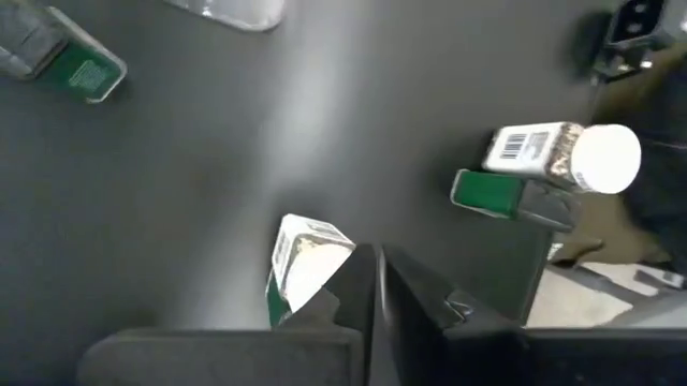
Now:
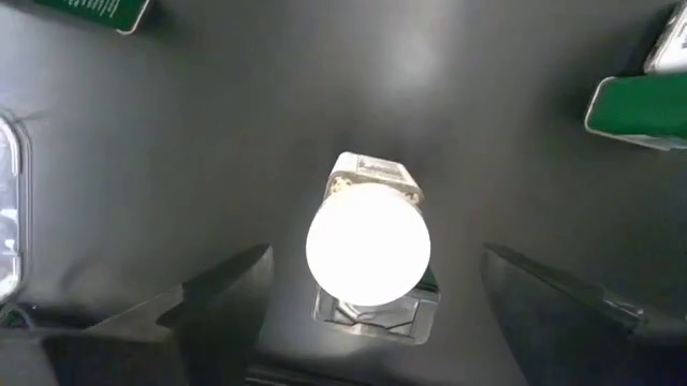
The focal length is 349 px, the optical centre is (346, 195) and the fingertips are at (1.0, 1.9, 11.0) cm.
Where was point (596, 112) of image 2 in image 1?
[457, 191]
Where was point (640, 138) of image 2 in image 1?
[483, 210]
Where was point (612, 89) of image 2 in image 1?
[466, 177]
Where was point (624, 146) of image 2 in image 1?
[473, 213]
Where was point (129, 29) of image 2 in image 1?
[100, 97]
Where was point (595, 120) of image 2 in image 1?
[457, 197]
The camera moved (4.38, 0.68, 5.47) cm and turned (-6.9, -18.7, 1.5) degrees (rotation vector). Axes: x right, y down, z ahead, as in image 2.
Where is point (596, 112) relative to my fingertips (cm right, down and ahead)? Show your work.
Match in image 1: (457, 191)
Lens distortion: small, but there's too little parallax to triangulate reliably
Depth by eye ≈ 20.4 cm
Right of the camera ≈ 14.8 cm
Down from the camera ≈ -5.0 cm
From the fingertips = (right, down, depth) - fingertips = (14.8, -5.0, 20.4) - (1.0, 1.9, 11.0) = (13.8, -6.9, 9.4) cm
Between the fingers? no
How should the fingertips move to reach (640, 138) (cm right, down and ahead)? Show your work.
Match in image 1: (483, 210)
Lens distortion: small
Without the rotation = (483, 210) rotated by (6.9, 18.7, -1.5) degrees = (641, 160)
Shift in y = 160 - 138 = 22 px
Pixels from centre = 160 - 195 = -35 px
Depth = (focal length · move down - pixels from centre · move ahead) / shift = (349 · 0.68 - (-35) · 5.47) / 22 = (237.32 - (-191.45)) / 22 = 428.77 / 22 = 19.5 cm
Right of the camera ≈ 16.7 cm
Down from the camera ≈ -3.2 cm
From the fingertips = (right, down, depth) - fingertips = (16.7, -3.2, 19.5) - (1.0, 1.9, 11.0) = (15.7, -5.1, 8.5) cm
Between the fingers? no
